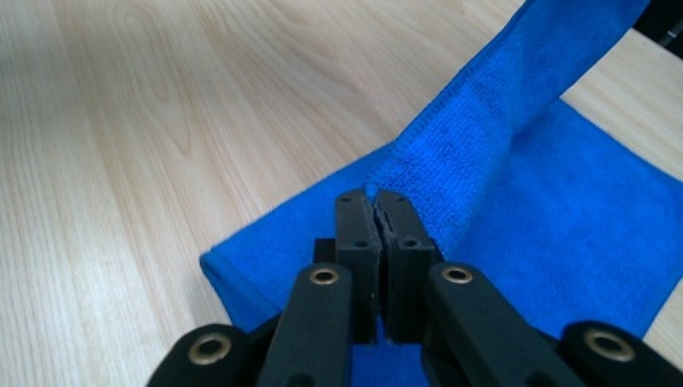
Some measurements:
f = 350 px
is the camera less than 10 inches away from the surface at (485,71)
Write 1 for yes and 0 for no.
=> 1
Depth-wise, the surface at (260,150) or the surface at (450,297): which comes first?
=> surface at (450,297)
Going by depth from the camera, is the surface at (70,299) the nearer one relative to the surface at (358,249)? Write 1 for yes and 0 for no.
=> 0
In this photo, does the surface at (637,218) lie less than 19 inches from the point the shot was taken from? Write 1 for yes and 0 for no.
=> 1
i need the depth for the surface at (672,255)
[inches] Round it.
=> 8
How far is it from the surface at (260,150) over to the surface at (358,249), in inches? Round it.
=> 6
